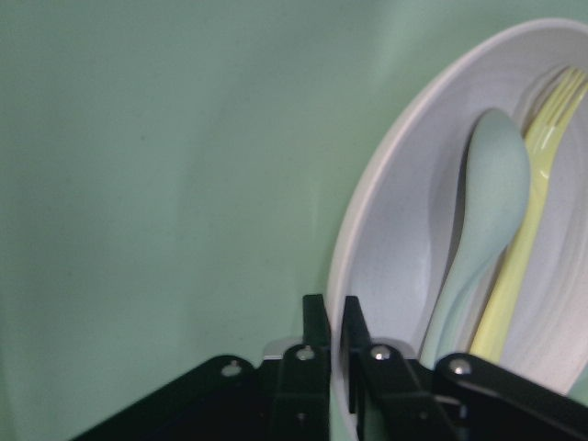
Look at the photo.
Q1. So how far away from us is the point at 469,220 in this picture (centimetres)?
A1. 17.9 centimetres, roughly.

Q2. Depth estimate for the point at 542,258, please. In centimetres, please.
A2. Approximately 23.3 centimetres.

Q3. Which is the more faraway one, the point at 32,310 or the point at 368,270?
A3. The point at 368,270 is the farther one.

Q4. Hey, which is nearer the camera, the point at 237,407 or the point at 132,71?
A4. The point at 237,407, it seems.

Q5. How far would I have to move to get from the point at 469,220 to the point at 32,310 in a straight line (centimetres)?
A5. roughly 16.1 centimetres

Q6. What's the 3D distance the point at 542,258 to the point at 237,407 (centimetres)?
A6. Around 19.7 centimetres, point to point.

Q7. Find the depth of the point at 359,391. In centimetres, please.
A7. Looks like 11.5 centimetres.

Q8. Distance, the point at 132,71 to the point at 359,391 (centimetres)?
A8. About 11.0 centimetres, straight-line.

